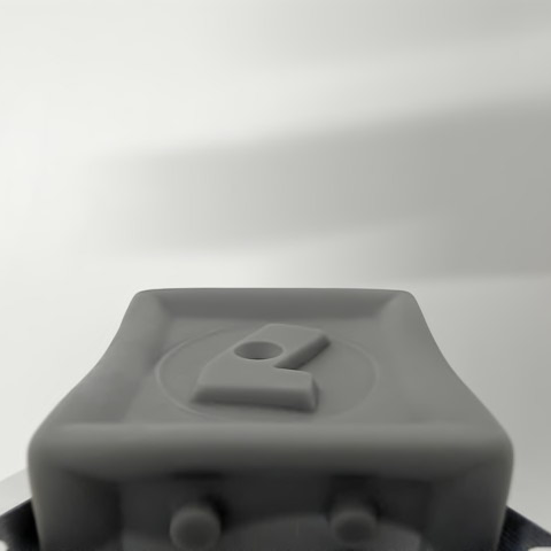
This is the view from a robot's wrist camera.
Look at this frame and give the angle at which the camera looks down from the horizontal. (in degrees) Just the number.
73
